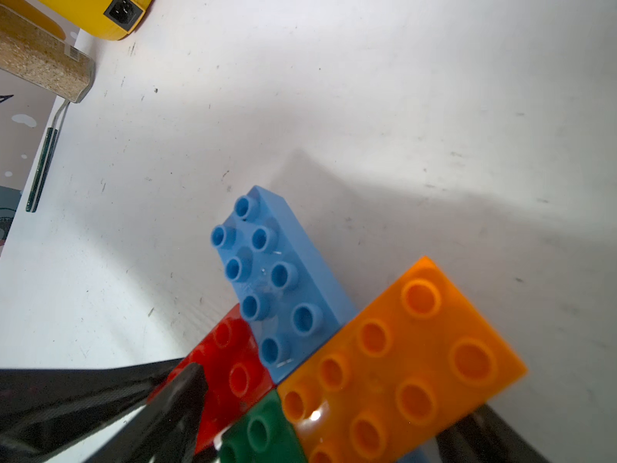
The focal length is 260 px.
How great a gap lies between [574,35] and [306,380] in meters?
0.14

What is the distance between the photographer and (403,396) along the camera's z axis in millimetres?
65

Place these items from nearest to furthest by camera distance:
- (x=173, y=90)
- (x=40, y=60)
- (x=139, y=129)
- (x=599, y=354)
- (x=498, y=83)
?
1. (x=599, y=354)
2. (x=498, y=83)
3. (x=173, y=90)
4. (x=139, y=129)
5. (x=40, y=60)

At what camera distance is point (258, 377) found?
92 mm

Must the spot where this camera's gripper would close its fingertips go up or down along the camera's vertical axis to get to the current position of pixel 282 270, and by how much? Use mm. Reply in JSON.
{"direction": "up", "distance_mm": 37}

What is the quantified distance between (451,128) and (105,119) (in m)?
0.37

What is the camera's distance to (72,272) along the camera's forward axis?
0.926 ft

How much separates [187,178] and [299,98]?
0.10 meters

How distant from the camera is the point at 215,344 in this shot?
0.10m

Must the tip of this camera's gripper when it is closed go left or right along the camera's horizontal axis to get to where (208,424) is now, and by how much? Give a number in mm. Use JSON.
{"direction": "left", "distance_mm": 42}

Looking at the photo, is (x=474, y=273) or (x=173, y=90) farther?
(x=173, y=90)

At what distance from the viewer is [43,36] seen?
12.44 inches

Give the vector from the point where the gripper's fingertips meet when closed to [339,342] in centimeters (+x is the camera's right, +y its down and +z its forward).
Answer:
(0.5, -1.9, -1.9)

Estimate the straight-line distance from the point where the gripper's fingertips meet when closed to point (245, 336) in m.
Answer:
0.03

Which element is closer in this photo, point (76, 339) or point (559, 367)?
point (559, 367)

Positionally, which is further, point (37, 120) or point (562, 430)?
point (37, 120)

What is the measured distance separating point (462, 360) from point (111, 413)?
5.87 inches

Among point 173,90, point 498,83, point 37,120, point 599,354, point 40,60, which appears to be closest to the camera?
point 599,354

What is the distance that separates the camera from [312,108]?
145 mm

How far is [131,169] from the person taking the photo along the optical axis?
25.1 centimetres

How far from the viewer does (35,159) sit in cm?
43.2

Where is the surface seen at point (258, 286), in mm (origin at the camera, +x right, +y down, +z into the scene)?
(-18, 19, 98)

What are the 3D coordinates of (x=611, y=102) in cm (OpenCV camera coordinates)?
(10.0, -4.0, 8.1)

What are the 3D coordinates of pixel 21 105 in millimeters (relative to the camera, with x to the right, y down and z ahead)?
(-487, -199, 458)

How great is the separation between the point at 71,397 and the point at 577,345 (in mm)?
175

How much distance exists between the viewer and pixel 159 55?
0.26m

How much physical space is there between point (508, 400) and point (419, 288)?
0.189 feet
